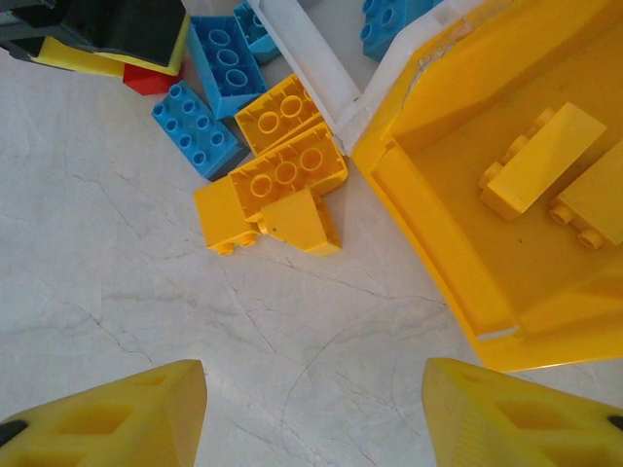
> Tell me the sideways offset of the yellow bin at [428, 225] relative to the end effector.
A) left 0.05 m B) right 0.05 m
B
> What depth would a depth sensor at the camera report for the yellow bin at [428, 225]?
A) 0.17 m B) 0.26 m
A
